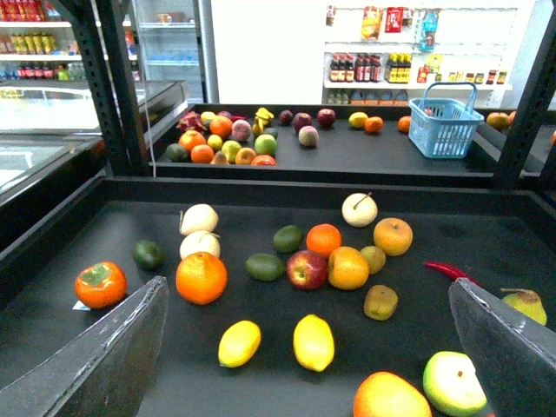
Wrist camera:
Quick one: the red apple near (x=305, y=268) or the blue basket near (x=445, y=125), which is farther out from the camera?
blue basket
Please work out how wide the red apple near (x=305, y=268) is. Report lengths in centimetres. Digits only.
8.0
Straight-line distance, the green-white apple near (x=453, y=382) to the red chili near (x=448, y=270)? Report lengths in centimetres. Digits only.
30.4
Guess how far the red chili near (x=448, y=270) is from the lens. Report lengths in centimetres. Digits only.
72.6
